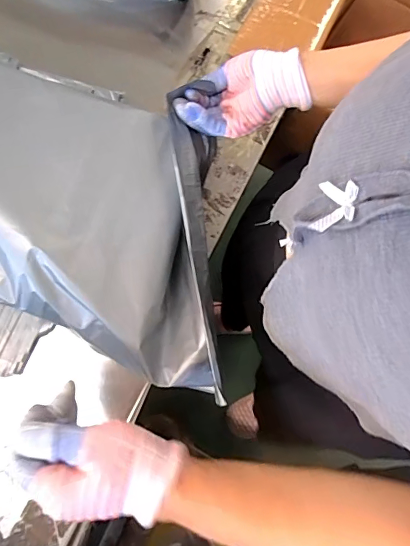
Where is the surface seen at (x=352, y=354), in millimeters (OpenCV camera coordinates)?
(74, 37, 234)

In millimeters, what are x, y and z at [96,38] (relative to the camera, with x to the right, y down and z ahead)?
(-173, -375, 578)

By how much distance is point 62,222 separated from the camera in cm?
37.7

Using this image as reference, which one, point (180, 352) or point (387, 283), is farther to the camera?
point (180, 352)

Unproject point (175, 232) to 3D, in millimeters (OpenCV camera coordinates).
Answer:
(-33, -46, 425)

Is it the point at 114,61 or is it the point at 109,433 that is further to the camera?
the point at 114,61

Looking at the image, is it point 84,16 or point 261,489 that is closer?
point 261,489

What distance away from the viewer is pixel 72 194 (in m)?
0.387

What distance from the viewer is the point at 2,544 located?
0.448m

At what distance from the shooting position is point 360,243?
0.710 ft

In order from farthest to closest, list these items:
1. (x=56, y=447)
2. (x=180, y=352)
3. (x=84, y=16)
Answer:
(x=84, y=16), (x=180, y=352), (x=56, y=447)

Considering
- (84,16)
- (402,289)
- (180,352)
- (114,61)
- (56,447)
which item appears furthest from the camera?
(84,16)

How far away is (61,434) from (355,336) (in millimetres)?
205

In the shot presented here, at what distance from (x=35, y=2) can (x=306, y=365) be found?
731 millimetres

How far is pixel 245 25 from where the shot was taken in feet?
1.918

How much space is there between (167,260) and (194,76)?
1.031 ft

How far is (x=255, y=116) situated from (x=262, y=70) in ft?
0.148

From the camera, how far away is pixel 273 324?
38.7 centimetres

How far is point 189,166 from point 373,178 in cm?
24.6

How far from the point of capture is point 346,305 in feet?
0.750

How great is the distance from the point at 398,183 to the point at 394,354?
0.079m

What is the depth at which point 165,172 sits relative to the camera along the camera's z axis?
0.424 meters

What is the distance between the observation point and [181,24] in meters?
0.582
